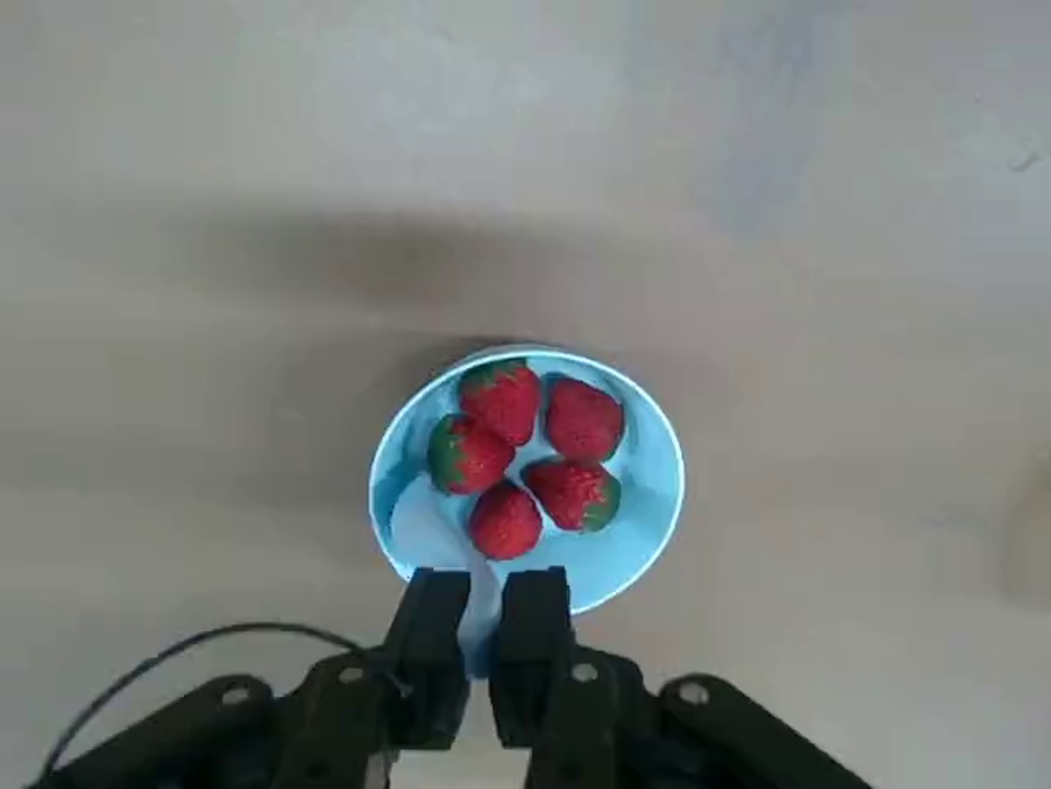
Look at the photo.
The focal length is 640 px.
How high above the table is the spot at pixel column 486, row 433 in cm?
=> 3.2
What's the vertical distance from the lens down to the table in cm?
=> 25.6
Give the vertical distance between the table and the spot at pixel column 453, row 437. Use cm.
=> 3.1
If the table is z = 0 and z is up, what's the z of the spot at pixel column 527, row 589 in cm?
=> 14.4
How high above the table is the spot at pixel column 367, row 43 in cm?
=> 0.0
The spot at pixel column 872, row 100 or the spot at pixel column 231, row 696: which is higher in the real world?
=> spot at pixel column 231, row 696
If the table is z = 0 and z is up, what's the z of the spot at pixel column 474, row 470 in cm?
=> 3.7
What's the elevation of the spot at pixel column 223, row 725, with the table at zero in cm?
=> 18.3
